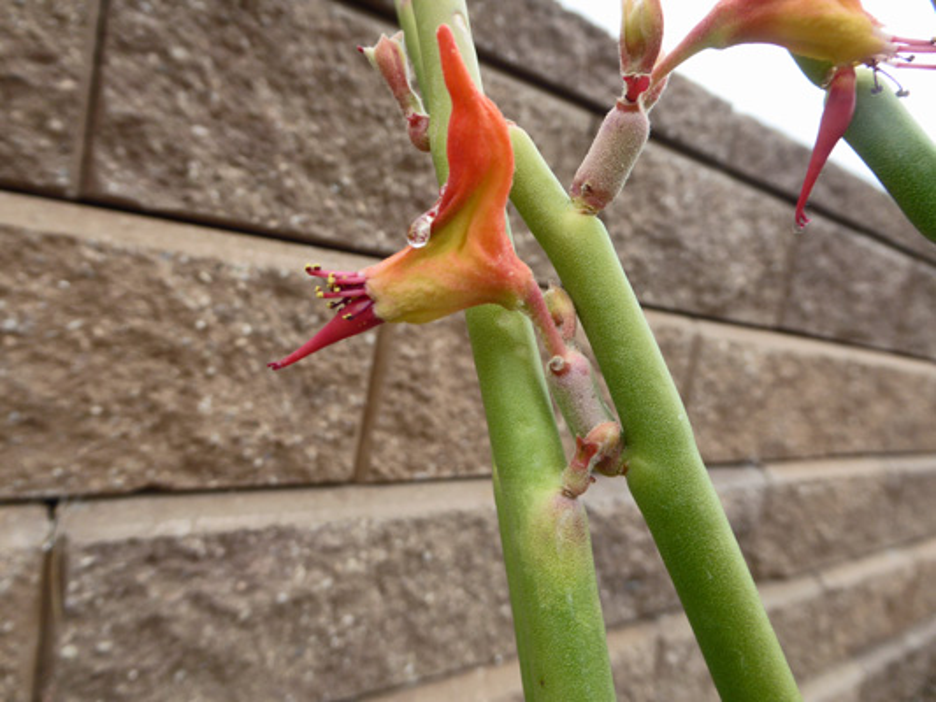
how much deeper in the frame is the flower bud at (401, 85) than the red petal at (471, 137)
2.8 centimetres
Please report the distance between the lens and the red tubular flower at (452, 230).
9.6 centimetres
What's the distance from my viewpoint to the pink flower tip at (345, 316)?
9.8 centimetres
